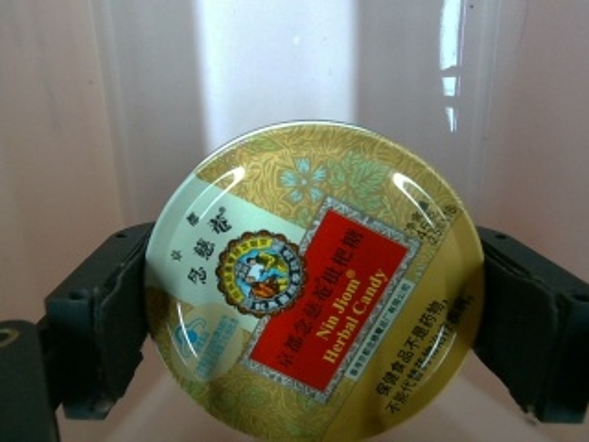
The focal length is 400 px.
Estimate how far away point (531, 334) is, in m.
0.07
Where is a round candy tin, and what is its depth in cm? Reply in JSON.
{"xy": [315, 255], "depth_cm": 7.1}
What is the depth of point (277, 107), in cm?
15.0
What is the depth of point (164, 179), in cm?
15.7
